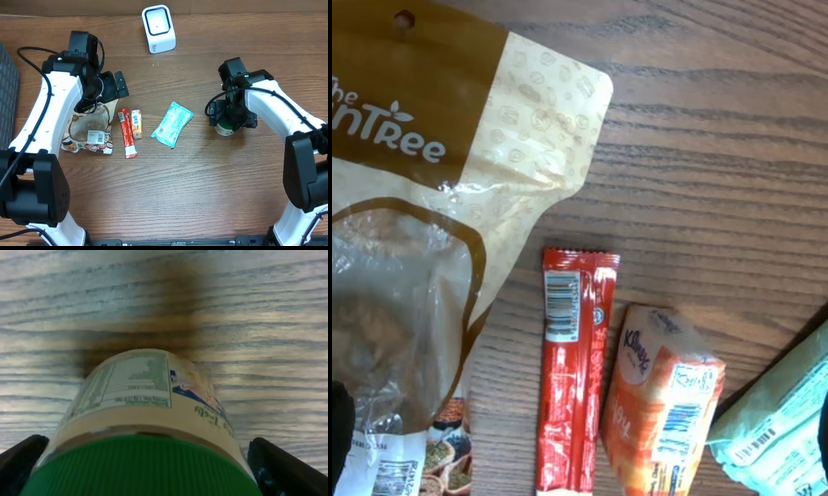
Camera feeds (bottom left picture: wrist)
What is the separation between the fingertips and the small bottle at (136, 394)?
3 cm

